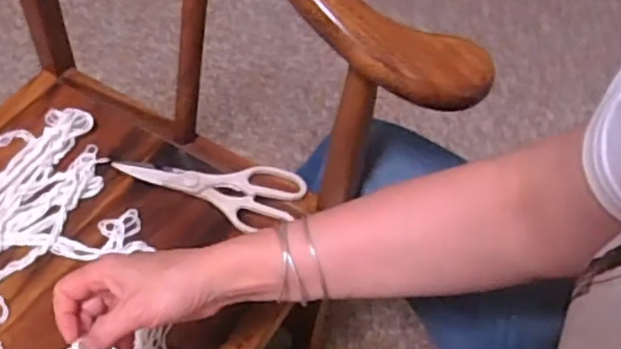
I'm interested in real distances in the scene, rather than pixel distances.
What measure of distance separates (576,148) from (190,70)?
1.358ft

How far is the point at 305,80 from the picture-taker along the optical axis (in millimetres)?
1404

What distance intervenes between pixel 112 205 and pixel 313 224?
30.8cm

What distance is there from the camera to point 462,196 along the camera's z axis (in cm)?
44.2

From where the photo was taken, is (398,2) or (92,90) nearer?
(92,90)

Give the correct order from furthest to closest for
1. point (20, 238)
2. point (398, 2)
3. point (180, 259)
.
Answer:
point (398, 2) > point (20, 238) > point (180, 259)

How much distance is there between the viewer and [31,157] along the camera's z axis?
699mm

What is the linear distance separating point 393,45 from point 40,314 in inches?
15.67

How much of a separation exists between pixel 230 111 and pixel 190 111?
24.91 inches

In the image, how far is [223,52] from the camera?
1.465 metres

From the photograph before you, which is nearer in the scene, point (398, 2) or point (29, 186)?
point (29, 186)

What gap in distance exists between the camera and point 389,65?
0.506m

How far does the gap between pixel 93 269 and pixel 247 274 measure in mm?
112

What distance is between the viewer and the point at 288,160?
129.6 centimetres

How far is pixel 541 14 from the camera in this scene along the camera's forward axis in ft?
5.221

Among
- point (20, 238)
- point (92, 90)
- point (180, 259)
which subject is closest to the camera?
point (180, 259)

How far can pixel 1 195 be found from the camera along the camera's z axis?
663mm

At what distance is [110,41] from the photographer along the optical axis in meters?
1.461

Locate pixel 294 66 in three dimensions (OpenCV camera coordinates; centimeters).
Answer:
(-4.3, -22.6, 142.3)

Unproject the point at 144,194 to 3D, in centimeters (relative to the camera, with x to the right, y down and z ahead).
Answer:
(-18.1, 2.2, 68.8)

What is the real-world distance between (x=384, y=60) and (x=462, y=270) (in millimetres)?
166

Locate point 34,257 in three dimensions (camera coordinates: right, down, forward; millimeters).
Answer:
(-281, 84, 630)

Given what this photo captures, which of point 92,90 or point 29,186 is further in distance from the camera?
point 92,90
